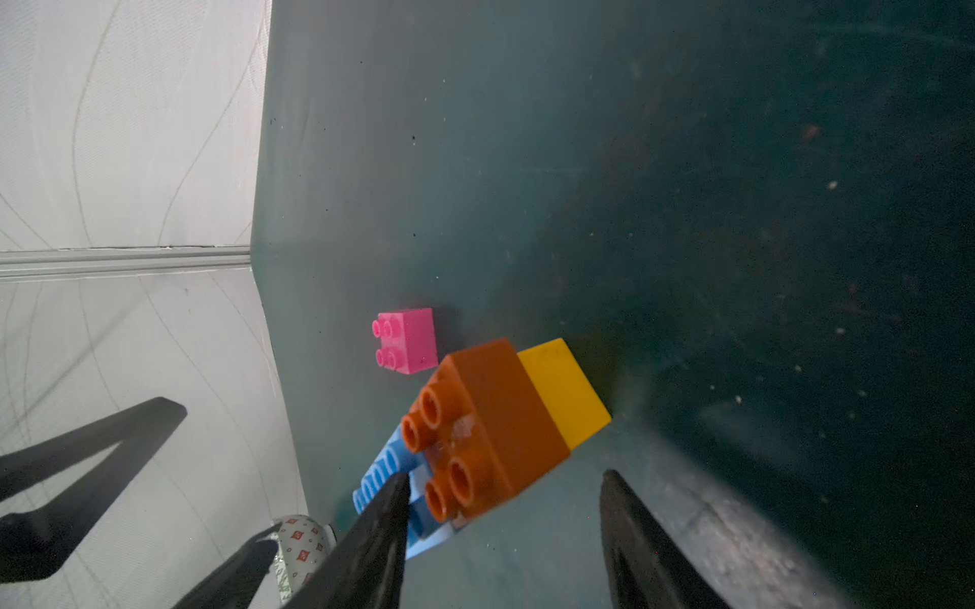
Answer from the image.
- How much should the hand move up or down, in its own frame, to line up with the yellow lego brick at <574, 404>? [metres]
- Up 0.009 m
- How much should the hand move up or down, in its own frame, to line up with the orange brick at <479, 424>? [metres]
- Up 0.029 m
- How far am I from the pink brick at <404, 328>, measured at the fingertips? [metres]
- 0.110 m
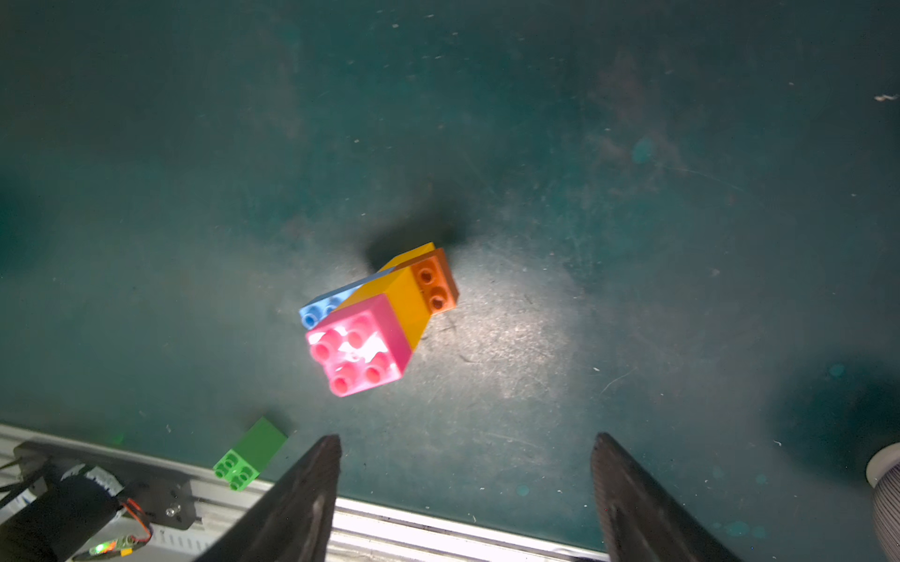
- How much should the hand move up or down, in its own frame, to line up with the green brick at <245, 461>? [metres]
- Down 0.167 m
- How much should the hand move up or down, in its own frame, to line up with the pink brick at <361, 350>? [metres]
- Up 0.003 m
